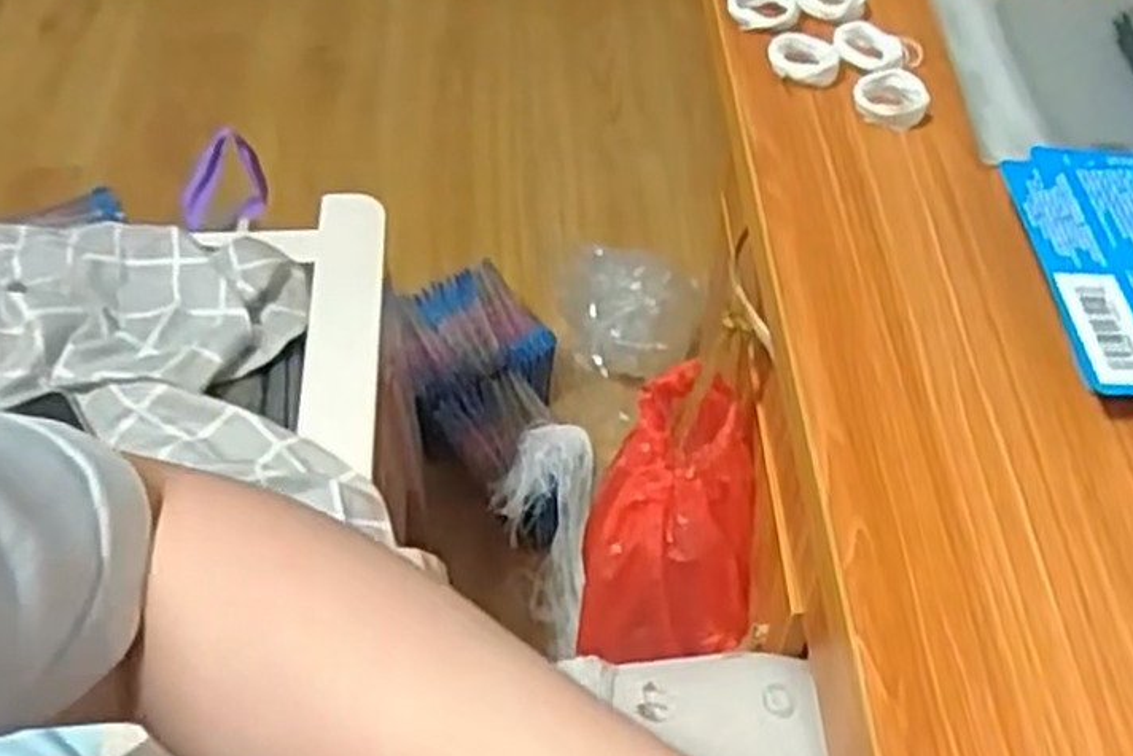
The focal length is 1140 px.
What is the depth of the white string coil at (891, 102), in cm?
49.4
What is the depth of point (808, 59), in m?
0.51
